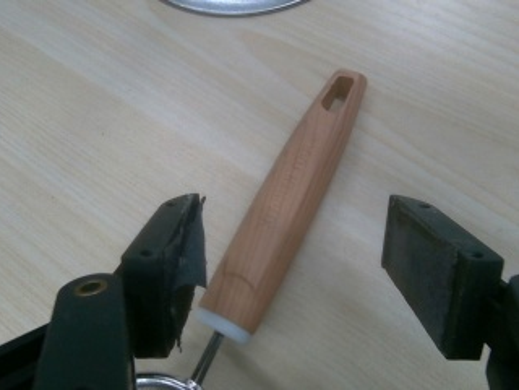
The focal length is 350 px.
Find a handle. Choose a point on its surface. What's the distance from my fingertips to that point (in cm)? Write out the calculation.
Where the fingertips would meet: at (288, 215), depth: about 11.2 cm
Handle: at (274, 226), depth: about 13.1 cm
Ahead = object depth - fingertip depth = 13.1 - 11.2 = 1.9 cm
Right of the fingertips: about -0.4 cm
Down from the fingertips: about 0.5 cm
Distance = sqrt(ahead^2 + right^2 + down^2) = sqrt(1.9^2 + (-0.4)^2 + 0.5^2) = 2.0 cm
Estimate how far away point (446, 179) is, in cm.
15.1
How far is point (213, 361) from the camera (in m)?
0.131
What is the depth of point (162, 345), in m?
0.069
